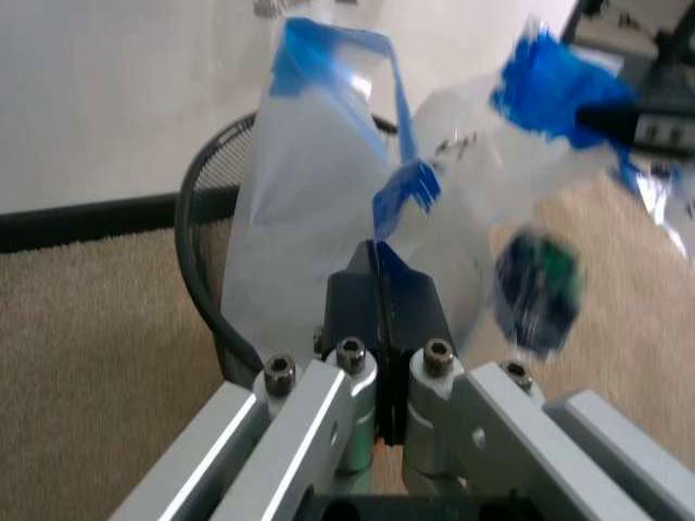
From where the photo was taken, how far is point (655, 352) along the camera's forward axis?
625 millimetres

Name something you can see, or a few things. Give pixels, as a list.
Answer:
- blue-edged handle (404, 198)

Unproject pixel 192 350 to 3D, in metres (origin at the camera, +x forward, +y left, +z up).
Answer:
(0.466, 0.201, -0.086)

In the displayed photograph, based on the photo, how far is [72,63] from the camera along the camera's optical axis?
0.389 m

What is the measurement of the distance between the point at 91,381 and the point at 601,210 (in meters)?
1.023

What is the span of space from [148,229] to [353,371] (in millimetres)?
547

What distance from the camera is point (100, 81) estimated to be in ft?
1.344

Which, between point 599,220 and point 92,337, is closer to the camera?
point 92,337

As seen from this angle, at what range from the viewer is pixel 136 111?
44.4 cm

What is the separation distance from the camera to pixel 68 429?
39.1 centimetres

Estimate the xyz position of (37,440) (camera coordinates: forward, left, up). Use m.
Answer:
(0.381, 0.334, -0.144)

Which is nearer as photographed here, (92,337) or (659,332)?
(92,337)

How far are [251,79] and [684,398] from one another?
31.00 inches

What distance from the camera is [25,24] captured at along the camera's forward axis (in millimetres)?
356

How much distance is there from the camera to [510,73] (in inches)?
8.91

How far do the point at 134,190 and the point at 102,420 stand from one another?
0.783 feet

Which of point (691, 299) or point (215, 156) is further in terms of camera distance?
point (691, 299)

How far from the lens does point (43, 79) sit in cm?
38.8
